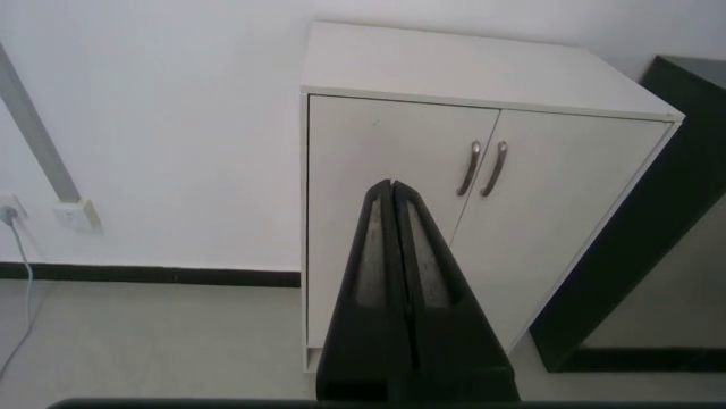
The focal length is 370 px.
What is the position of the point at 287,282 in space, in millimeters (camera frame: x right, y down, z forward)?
(-222, 222, 1138)

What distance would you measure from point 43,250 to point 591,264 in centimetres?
142.4

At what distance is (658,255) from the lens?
70.6 cm

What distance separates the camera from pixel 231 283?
1.128m

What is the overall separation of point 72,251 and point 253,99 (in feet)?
2.368

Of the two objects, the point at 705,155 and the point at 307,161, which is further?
the point at 705,155

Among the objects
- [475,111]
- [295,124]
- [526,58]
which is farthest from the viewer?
[295,124]

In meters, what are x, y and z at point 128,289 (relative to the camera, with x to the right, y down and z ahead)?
(-0.680, 0.234, 1.089)

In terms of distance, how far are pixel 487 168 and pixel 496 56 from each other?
8.24 inches

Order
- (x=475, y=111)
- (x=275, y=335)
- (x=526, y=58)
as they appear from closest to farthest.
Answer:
(x=475, y=111)
(x=526, y=58)
(x=275, y=335)

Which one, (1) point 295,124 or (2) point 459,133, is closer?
(2) point 459,133

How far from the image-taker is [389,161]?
0.526 m

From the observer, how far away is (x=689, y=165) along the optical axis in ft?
2.168

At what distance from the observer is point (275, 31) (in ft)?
2.215

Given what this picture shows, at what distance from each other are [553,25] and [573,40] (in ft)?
0.190

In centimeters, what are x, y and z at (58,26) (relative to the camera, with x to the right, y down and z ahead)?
(-53.4, -32.4, 65.7)

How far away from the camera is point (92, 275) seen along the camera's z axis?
1075 millimetres

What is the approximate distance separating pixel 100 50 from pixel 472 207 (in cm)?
72.8

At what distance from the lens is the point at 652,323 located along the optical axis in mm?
963

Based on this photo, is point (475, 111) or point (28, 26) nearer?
point (475, 111)

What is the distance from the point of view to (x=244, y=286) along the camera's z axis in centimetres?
113.3

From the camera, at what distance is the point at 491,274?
2.383 ft

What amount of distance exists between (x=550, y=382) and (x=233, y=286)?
97.6 centimetres
